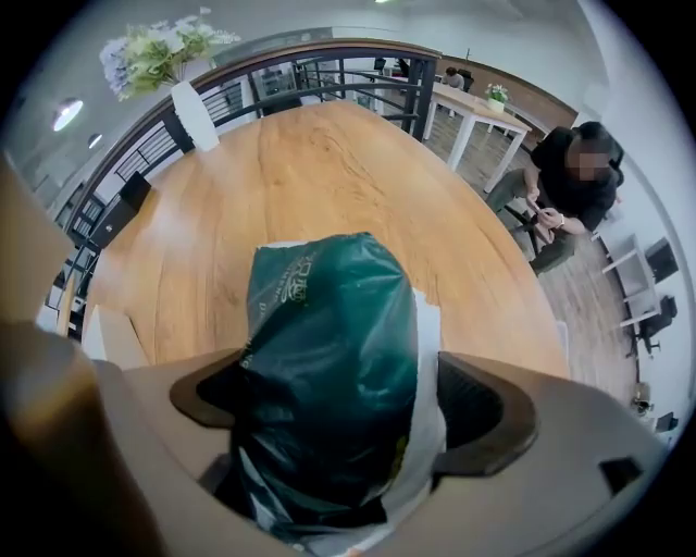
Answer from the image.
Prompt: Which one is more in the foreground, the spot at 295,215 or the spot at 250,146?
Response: the spot at 295,215

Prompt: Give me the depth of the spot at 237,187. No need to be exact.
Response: ~221 mm

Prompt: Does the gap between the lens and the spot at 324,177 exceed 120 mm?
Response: yes

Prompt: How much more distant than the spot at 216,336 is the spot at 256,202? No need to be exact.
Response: ~68 mm

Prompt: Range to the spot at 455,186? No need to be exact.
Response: ~196 mm

